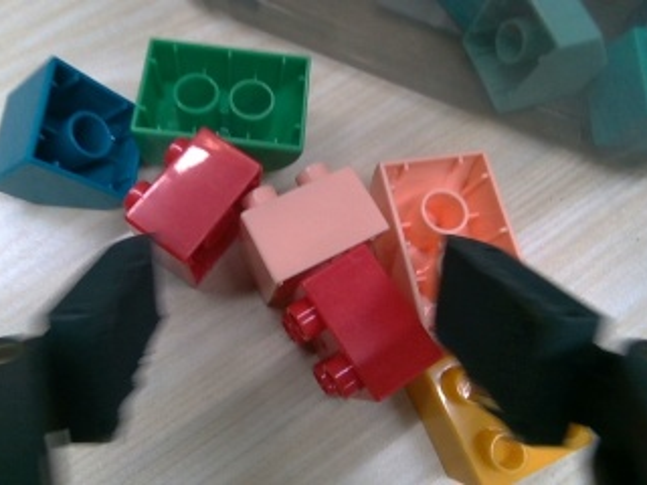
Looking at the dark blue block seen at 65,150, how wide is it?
4cm

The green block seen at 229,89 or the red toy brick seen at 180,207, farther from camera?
the green block

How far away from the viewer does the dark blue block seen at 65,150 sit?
12cm

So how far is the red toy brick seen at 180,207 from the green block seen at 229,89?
5cm

